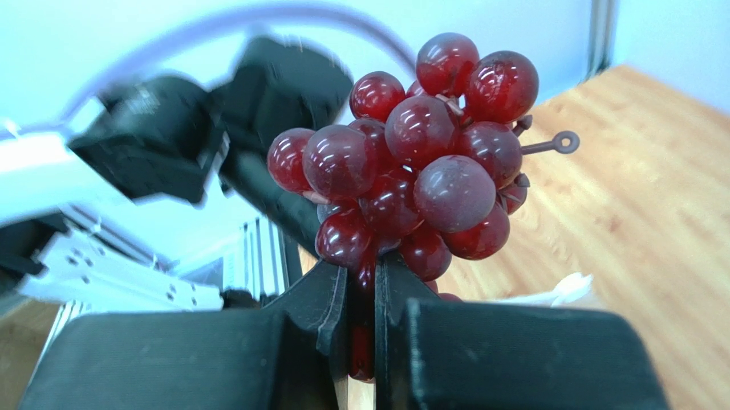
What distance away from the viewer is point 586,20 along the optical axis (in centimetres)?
69.0

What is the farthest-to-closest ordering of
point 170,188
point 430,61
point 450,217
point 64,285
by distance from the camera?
point 64,285, point 170,188, point 430,61, point 450,217

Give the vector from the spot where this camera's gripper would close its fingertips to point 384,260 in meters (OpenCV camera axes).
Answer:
(0.008, 0.000, -0.035)

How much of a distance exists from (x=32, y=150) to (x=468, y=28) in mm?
633

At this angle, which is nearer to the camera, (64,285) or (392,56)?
(64,285)

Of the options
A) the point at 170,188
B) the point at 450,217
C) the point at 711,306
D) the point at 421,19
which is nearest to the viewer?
the point at 450,217

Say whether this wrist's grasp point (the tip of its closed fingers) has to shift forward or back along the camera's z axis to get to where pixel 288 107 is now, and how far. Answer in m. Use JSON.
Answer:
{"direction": "forward", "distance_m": 0.054}

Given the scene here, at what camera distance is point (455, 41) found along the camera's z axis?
0.126 metres

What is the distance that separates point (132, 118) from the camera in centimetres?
21.4

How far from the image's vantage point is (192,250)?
82.2 cm

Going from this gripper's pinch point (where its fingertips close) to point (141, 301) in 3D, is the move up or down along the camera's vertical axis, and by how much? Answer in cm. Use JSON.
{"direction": "down", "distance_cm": 9.2}

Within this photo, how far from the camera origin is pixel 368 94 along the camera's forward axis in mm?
133

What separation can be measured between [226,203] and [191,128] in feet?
1.863

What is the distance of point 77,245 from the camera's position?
0.379m

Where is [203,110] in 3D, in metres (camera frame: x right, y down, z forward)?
(-0.104, -0.062, 0.242)

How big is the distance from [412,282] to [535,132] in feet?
2.150

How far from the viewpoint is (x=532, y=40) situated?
68.5cm

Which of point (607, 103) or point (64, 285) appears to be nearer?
point (64, 285)

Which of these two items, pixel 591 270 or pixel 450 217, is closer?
pixel 450 217

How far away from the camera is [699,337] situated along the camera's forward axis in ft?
1.288

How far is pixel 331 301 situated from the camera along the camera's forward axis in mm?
84

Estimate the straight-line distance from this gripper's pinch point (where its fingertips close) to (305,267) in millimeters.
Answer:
542

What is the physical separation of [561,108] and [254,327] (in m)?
0.765

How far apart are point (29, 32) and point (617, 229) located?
2.773 feet

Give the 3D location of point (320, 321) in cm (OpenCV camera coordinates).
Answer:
(-0.8, 2.2, 6.9)

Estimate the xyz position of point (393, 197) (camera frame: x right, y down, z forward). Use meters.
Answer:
(0.010, -0.002, 0.112)

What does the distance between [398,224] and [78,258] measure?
1.314ft
